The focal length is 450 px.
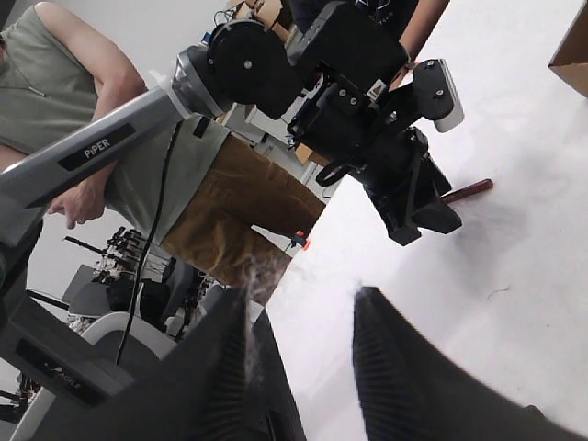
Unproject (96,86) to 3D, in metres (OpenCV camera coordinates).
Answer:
(-0.376, -0.213, 0.854)

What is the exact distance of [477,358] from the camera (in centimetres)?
33.9

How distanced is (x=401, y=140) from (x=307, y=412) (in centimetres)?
31.1

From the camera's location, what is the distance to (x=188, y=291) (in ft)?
7.566

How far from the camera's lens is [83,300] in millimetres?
2245

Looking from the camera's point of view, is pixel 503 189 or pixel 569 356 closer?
pixel 569 356

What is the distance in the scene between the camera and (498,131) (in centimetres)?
43.5

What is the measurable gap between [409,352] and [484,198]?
356 mm

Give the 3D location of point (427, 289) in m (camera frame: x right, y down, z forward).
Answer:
(0.120, 0.083, 0.416)

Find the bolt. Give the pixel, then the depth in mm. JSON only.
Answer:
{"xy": [469, 191], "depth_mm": 424}

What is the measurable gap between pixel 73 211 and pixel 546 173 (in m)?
0.767

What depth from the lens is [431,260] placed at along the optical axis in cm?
43.1

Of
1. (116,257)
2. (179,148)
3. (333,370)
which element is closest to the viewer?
(333,370)

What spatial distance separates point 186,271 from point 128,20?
1732mm

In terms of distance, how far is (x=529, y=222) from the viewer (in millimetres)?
355

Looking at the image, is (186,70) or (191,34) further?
(191,34)

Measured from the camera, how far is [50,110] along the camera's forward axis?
0.865 m

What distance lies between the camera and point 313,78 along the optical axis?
0.345 meters
